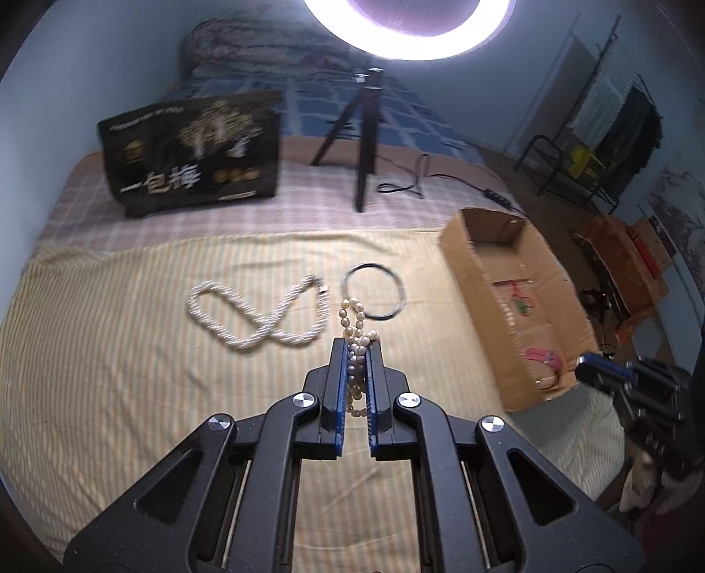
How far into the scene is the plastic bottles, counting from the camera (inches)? I don't see any plastic bottles in this image.
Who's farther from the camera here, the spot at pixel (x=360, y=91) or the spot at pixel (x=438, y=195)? the spot at pixel (x=438, y=195)
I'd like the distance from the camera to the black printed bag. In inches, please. 10.9 in
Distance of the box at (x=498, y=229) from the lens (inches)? 15.1 in
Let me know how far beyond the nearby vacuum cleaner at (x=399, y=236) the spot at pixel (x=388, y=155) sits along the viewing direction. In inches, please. I don't see any nearby vacuum cleaner in this image.
